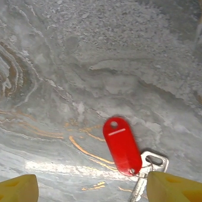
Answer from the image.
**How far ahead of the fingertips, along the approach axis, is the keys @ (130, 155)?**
Close to 5.0 centimetres.

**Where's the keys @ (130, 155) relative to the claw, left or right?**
Right, no doubt.

